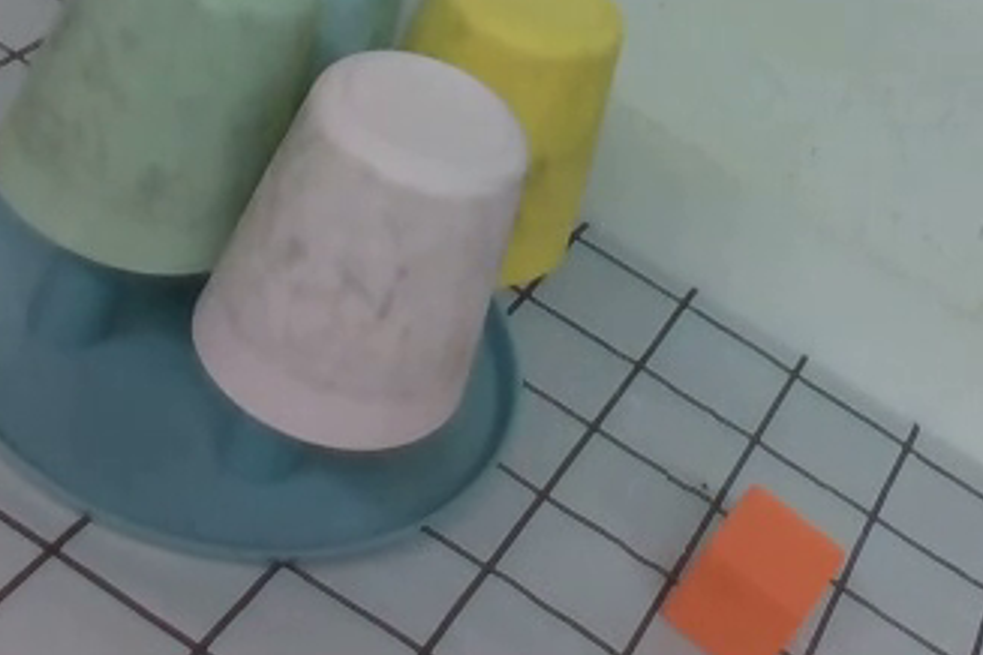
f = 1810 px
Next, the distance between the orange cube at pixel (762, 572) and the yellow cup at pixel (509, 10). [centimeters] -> Around 15.8 centimeters
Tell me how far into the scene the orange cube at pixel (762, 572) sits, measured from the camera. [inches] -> Around 18.4 inches
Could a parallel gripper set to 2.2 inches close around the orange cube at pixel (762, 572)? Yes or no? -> Yes
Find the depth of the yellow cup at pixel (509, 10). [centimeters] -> Around 45.0 centimeters
